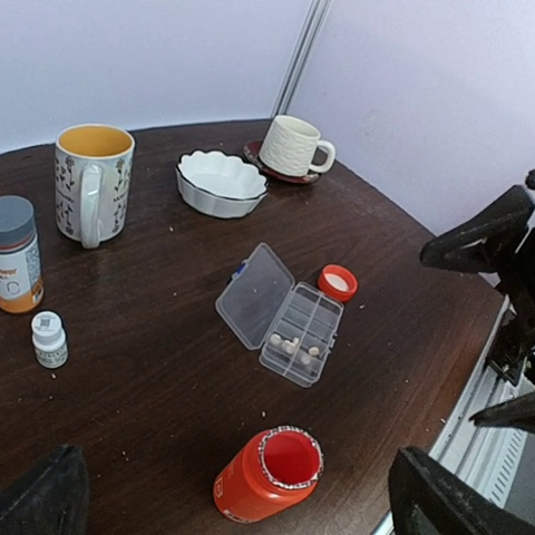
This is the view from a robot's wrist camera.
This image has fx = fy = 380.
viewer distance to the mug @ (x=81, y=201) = 333 mm
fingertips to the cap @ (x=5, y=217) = left 195 mm; up 22 mm; forward 201 mm
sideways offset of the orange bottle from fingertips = right 15 mm
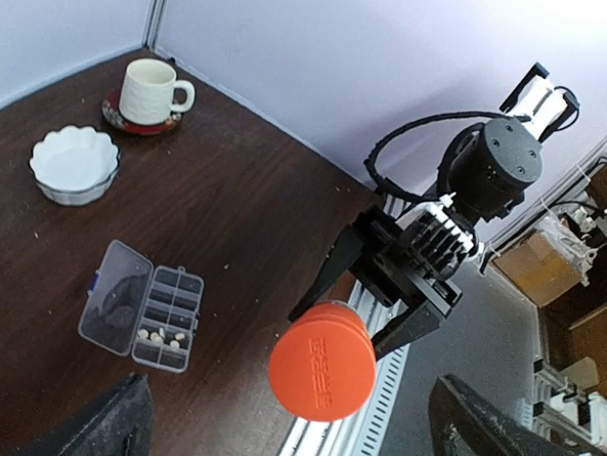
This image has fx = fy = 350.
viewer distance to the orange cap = 148 mm
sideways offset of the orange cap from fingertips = right 15 mm
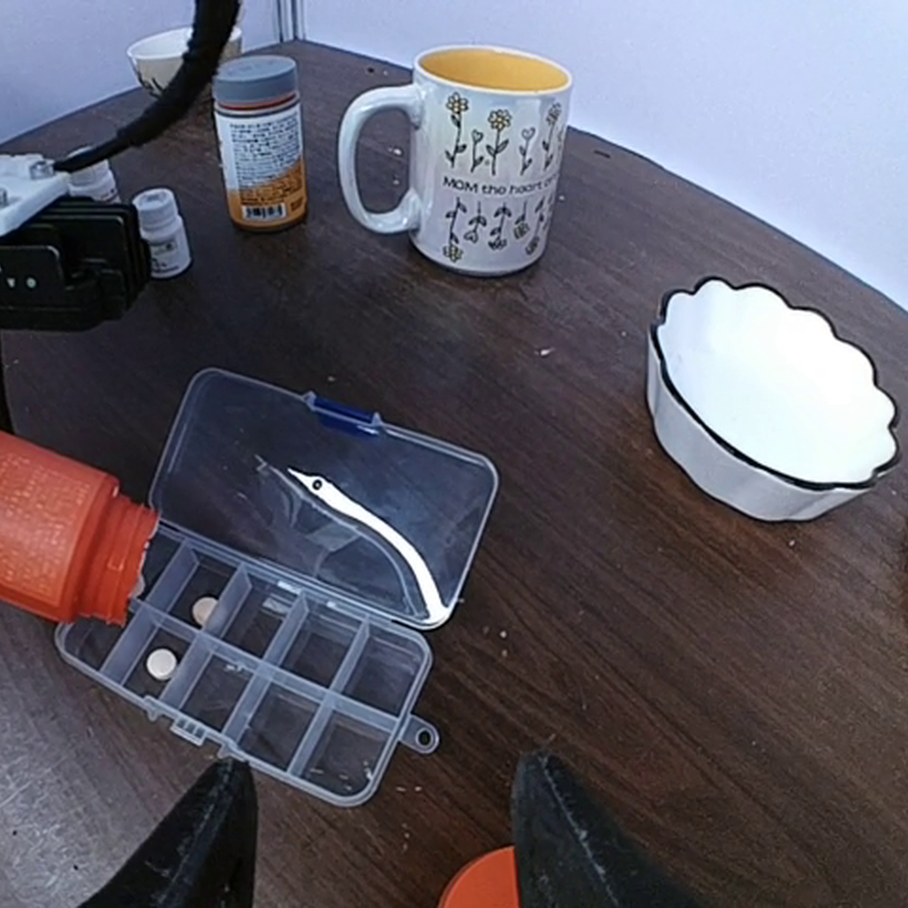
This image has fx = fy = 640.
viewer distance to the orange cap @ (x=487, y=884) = 173 mm
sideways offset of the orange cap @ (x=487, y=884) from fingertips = right 35 mm
